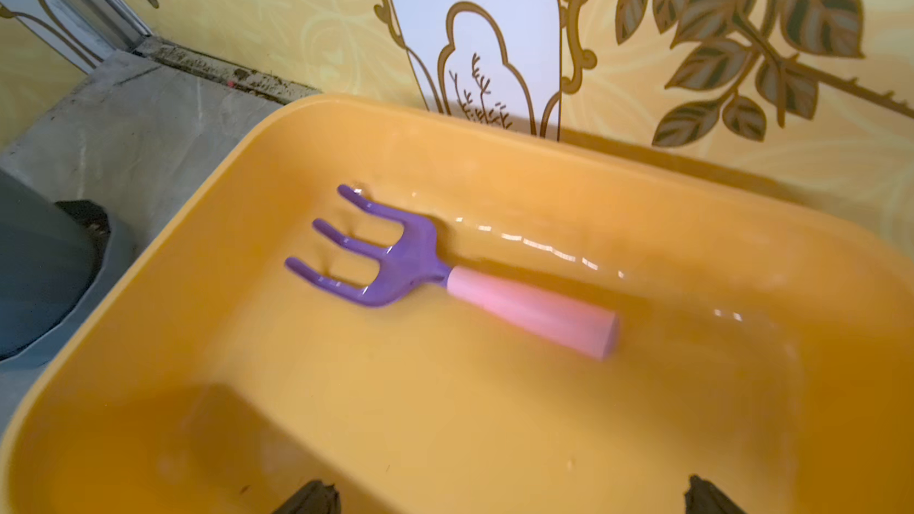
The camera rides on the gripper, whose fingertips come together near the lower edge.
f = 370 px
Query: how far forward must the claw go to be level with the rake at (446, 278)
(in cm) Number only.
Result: 14.6
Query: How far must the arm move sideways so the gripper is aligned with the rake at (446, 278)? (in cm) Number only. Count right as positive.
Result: -3.2
